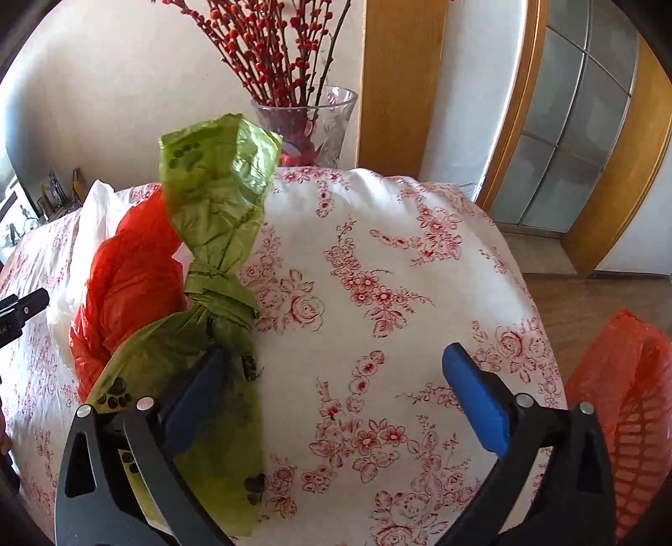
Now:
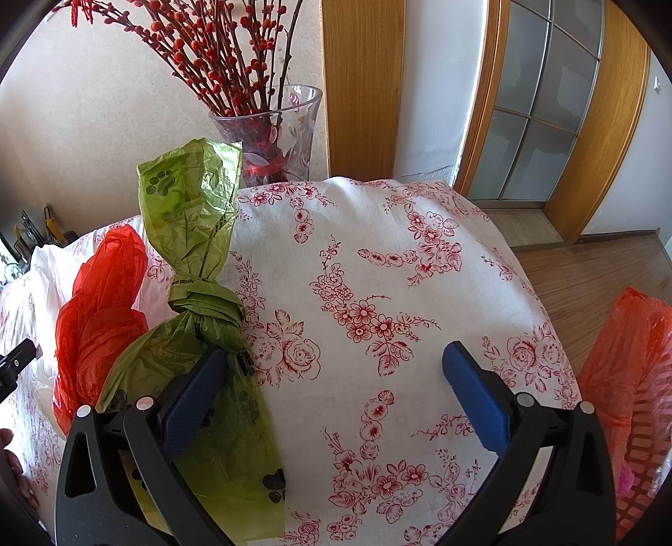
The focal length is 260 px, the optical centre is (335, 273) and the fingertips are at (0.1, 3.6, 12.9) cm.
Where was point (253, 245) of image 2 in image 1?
[279, 214]
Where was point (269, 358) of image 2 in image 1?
[278, 308]
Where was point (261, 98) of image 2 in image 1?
[301, 93]
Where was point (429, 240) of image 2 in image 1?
[434, 230]
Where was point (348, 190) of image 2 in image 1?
[368, 180]
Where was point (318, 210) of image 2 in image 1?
[340, 192]
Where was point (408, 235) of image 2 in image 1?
[416, 224]
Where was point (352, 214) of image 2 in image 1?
[369, 200]
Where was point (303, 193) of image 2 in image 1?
[328, 177]
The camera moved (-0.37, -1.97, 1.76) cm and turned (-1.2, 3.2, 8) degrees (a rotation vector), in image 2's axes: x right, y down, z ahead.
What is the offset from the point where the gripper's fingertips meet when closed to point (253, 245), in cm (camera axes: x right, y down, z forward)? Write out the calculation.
In image 1: (279, 214)
Lens distortion: small
Without the rotation = (279, 214) rotated by (1.2, -3.2, -8) degrees = (255, 217)
Parallax in y = 217 - 245 = -28 px
Pixels from centre = 217 - 273 = -56 px
Depth = (focal length * move down - pixels from centre * move ahead) / parallax = (260 * (-1.97) - (-56) * 1.76) / (-28) = (-512.2 - (-98.56)) / (-28) = -413.64 / (-28) = 14.8 cm
Right of the camera ~ -4.8 cm
Down from the camera ~ -1.7 cm
From the fingertips = (right, down, depth) - fingertips = (-4.8, -1.7, 14.8) - (0.1, 3.6, 12.9) = (-4.9, -5.3, 1.9) cm
Would the fingertips close on that exact spot? no
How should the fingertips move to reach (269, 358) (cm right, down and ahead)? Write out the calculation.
In image 1: (278, 308)
Lens distortion: too large to triangulate
Depth by eye ~ 11.4 cm
Right of the camera ~ -3.1 cm
Down from the camera ~ 4.0 cm
From the fingertips = (right, down, depth) - fingertips = (-3.1, 4.0, 11.4) - (0.1, 3.6, 12.9) = (-3.2, 0.4, -1.5) cm
Would the fingertips close on that exact spot? maybe
